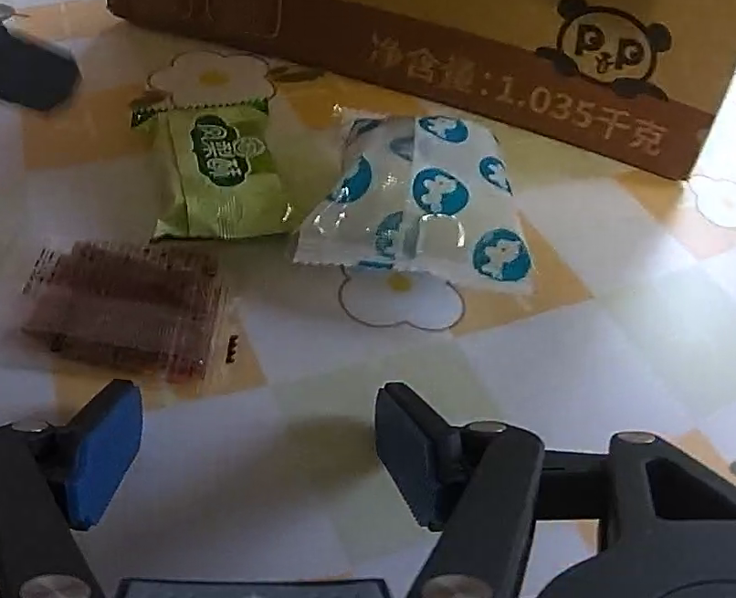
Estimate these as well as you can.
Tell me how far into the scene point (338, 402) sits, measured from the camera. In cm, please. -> 18 cm
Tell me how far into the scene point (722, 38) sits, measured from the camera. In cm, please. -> 23 cm
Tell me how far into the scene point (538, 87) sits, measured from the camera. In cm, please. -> 27 cm
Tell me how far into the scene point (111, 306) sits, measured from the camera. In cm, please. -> 19 cm
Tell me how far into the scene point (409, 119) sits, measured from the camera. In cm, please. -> 22 cm
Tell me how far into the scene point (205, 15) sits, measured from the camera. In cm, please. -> 29 cm
